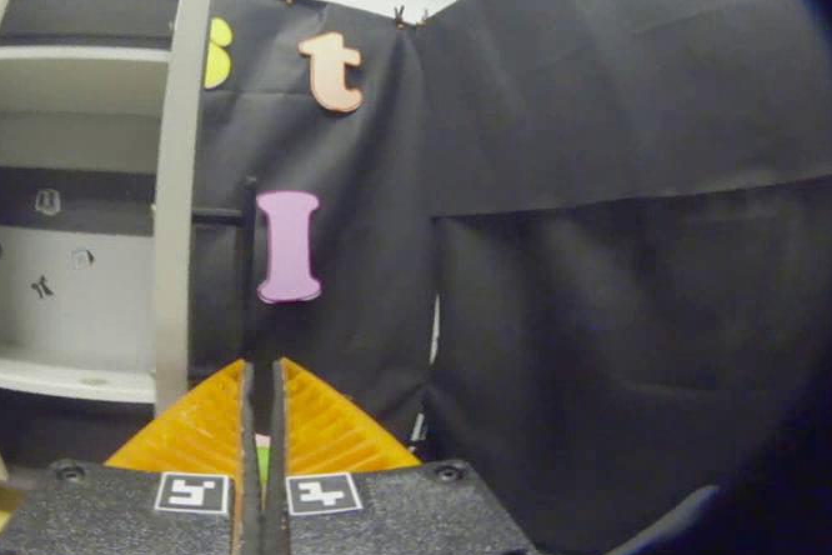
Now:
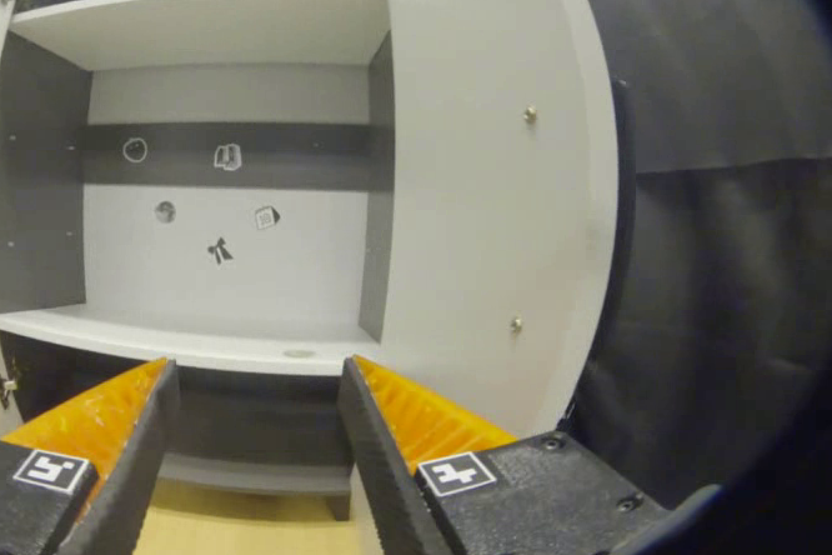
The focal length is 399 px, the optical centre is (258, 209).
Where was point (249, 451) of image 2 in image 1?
hidden
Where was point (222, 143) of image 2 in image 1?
[43, 188]
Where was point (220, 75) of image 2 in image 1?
[47, 122]
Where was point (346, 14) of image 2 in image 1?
[142, 76]
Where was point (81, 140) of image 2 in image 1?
out of view
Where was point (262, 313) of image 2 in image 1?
[81, 347]
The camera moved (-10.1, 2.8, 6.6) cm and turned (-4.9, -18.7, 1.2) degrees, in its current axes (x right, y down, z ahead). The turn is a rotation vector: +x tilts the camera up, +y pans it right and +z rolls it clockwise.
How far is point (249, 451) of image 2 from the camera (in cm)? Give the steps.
Match in image 1: hidden, so can't triangulate
Depth ≈ 51.0 cm
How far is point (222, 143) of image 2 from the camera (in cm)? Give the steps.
Match in image 1: (43, 188)
Lens distortion: too large to triangulate
Depth ≈ 66.4 cm
